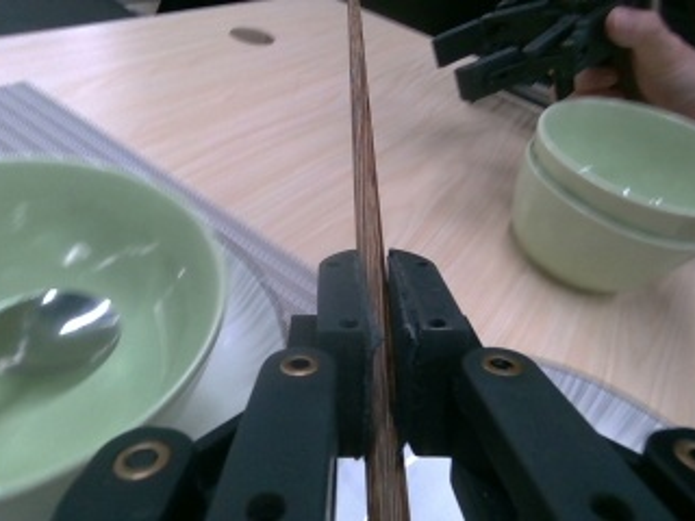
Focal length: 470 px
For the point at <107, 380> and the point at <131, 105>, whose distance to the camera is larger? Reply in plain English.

Of the two, the point at <107, 380> and the point at <131, 105>, the farther is the point at <131, 105>.

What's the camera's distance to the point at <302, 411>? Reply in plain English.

The point at <302, 411> sits 6.1 cm from the camera.

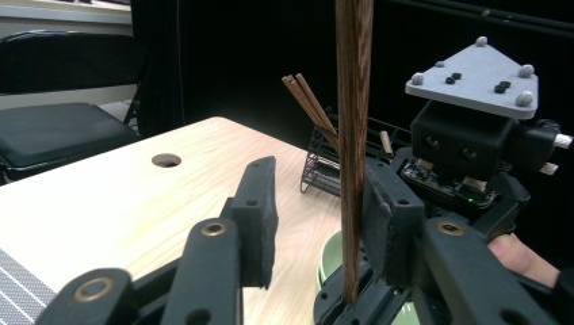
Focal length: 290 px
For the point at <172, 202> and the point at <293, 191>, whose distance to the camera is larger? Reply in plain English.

Of the two, the point at <172, 202> and the point at <293, 191>, the farther is the point at <293, 191>.

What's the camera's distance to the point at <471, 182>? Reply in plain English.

The point at <471, 182> sits 16.1 cm from the camera.

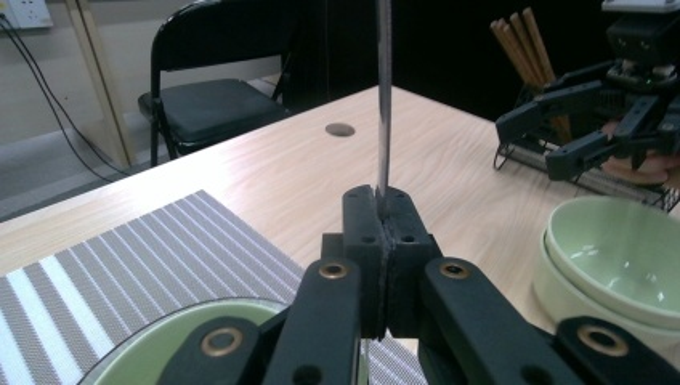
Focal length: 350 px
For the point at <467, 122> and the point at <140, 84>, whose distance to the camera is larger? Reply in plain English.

Of the two, the point at <467, 122> and the point at <140, 84>, the farther is the point at <140, 84>.

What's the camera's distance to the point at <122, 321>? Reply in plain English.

The point at <122, 321> sits 27.3 cm from the camera.

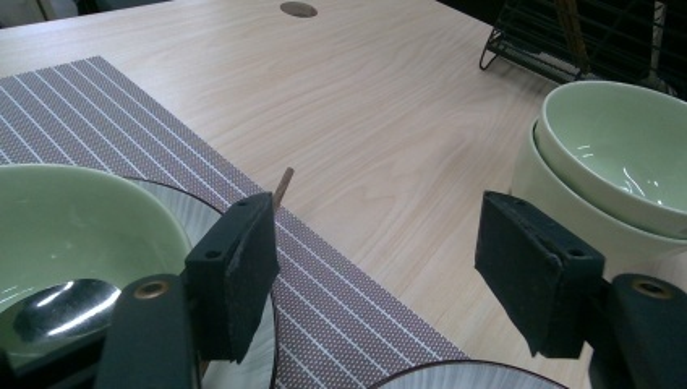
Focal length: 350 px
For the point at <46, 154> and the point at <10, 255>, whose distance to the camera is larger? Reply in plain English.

Of the two, the point at <46, 154> and the point at <10, 255>, the farther is the point at <46, 154>.

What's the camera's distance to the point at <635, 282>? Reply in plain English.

The point at <635, 282> sits 6.4 cm from the camera.

